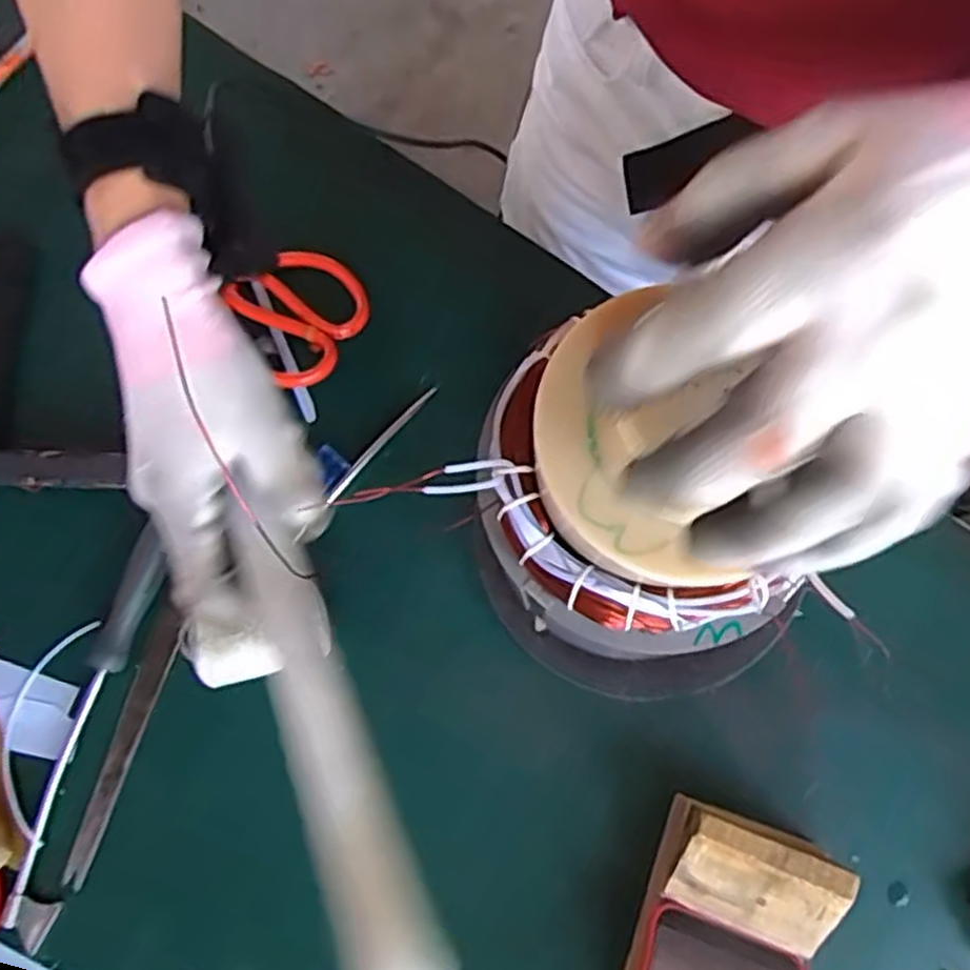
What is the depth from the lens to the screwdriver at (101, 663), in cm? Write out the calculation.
Edge pixels: (160, 544), (5, 916)
Physical size across the view ≈ 23.4 cm
Apparent size = √((160 - 5)² + (916 - 544)²) = 403 px
Focal length ≈ 800 px
Distance from the camera = focal length × physical size / apparent size = 800 × 23.4 / 403 = 46.5 cm
